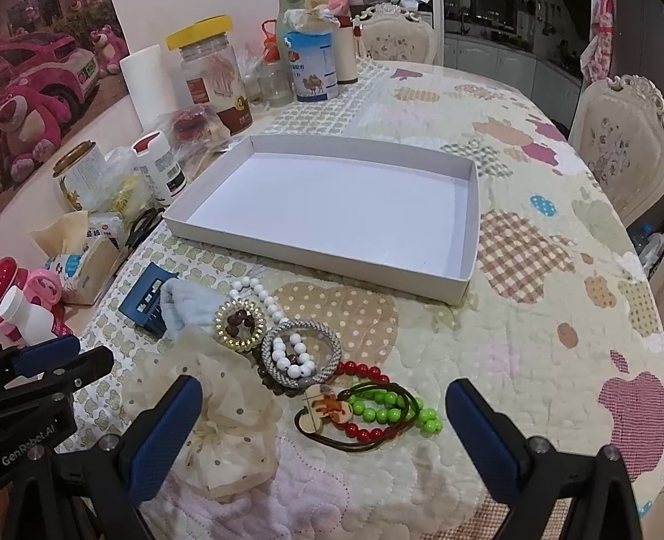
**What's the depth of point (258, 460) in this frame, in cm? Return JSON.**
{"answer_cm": 16.1}

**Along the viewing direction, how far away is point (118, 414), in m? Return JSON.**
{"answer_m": 0.198}

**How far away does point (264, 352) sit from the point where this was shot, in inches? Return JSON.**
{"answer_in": 8.4}

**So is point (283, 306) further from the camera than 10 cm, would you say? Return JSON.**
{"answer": true}

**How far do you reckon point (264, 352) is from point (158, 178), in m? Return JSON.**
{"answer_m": 0.314}

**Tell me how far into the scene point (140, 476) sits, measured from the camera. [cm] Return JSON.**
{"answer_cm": 5.4}

